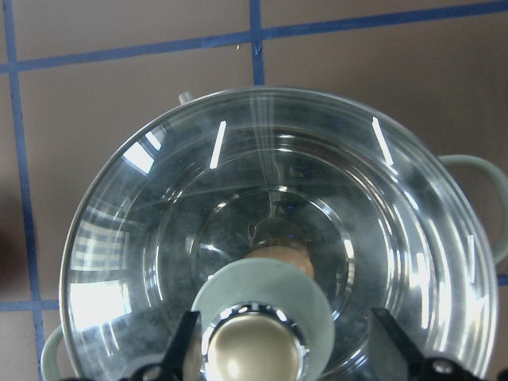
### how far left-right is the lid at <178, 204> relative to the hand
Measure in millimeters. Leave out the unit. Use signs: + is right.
-70

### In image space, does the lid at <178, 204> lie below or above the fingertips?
above

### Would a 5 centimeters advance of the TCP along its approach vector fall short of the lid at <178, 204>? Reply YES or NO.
YES

